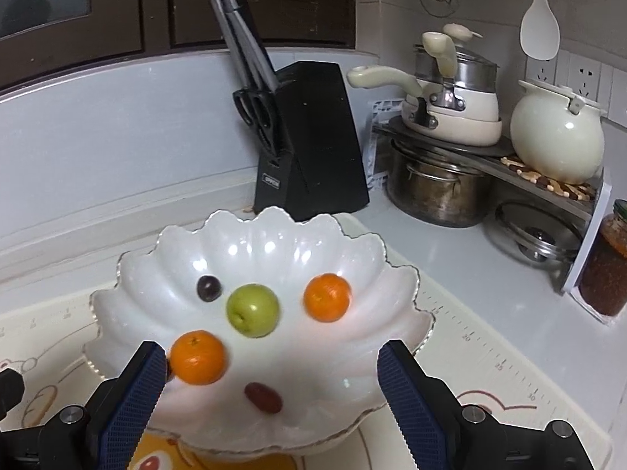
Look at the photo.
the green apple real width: 4.9 cm
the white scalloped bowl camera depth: 35.5 cm
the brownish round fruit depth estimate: 34.5 cm
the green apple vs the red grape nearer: the red grape
